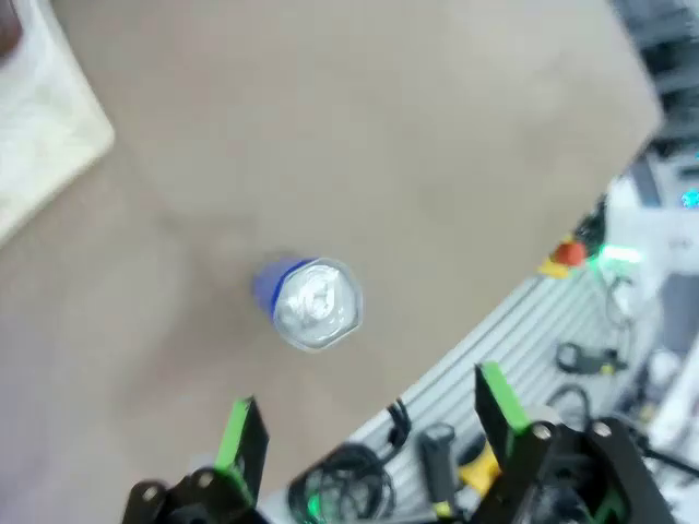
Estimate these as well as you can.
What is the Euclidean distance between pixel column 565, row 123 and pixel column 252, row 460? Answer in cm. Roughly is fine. around 54 cm
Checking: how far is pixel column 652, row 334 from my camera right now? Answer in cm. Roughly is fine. around 76 cm
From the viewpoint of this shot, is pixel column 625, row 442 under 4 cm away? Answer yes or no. no
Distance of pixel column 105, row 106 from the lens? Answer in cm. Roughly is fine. around 28 cm
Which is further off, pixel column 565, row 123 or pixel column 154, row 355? pixel column 565, row 123
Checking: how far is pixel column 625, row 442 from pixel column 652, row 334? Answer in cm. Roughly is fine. around 96 cm
